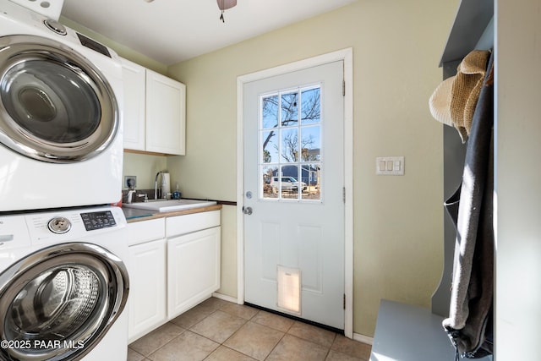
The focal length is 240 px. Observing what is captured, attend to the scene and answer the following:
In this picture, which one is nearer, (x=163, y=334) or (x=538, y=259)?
(x=538, y=259)

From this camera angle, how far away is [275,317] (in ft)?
6.50

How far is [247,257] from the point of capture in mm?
2156

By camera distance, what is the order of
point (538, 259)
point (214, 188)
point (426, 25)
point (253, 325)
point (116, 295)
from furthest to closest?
point (214, 188) → point (253, 325) → point (426, 25) → point (116, 295) → point (538, 259)

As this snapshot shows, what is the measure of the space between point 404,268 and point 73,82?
2.17 m

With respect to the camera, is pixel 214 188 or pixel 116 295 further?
pixel 214 188

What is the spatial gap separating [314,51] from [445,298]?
70.6 inches

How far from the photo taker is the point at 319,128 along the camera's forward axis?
1841 millimetres

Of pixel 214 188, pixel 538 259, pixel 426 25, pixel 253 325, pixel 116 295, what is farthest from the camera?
pixel 214 188

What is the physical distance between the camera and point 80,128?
4.04 feet

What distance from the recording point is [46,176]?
107cm

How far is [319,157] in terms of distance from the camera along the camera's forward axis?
1.84m

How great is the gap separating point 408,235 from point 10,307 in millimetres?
2025

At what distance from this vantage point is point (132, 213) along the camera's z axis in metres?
1.68

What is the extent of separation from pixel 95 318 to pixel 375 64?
7.27ft

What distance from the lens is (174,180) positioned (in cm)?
259

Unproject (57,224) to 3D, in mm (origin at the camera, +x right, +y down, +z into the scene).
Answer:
(-928, 192, 1046)

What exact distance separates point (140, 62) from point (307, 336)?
2852 millimetres

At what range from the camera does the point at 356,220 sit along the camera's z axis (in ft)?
5.60

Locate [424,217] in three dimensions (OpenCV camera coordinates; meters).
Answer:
(0.98, 0.24, 1.52)

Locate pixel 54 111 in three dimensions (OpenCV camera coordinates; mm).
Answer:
(-1047, -336, 1162)

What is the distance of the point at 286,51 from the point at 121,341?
2.23 m

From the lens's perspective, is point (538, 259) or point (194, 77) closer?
point (538, 259)
